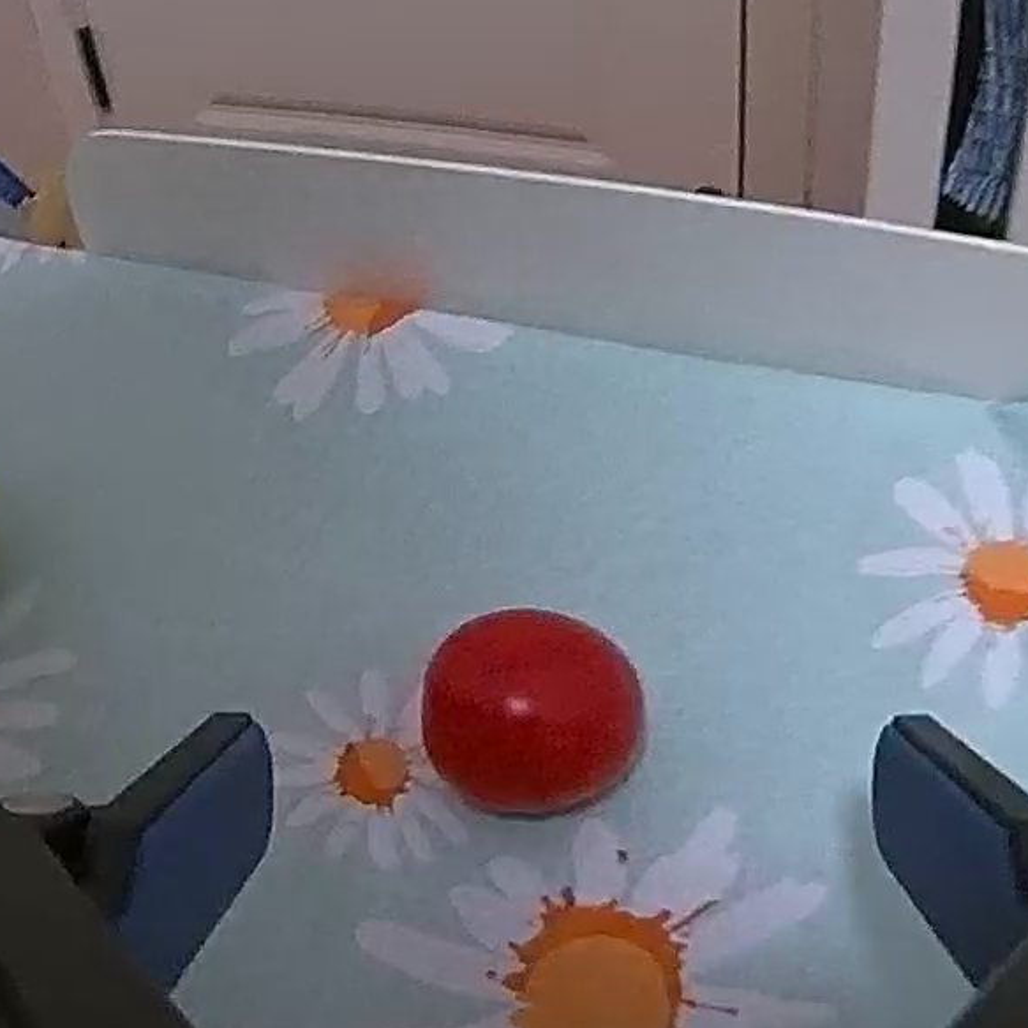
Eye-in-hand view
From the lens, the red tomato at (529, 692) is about 19 centimeters away.
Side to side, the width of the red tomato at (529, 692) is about 3 centimeters.
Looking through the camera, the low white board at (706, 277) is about 26 centimeters away.
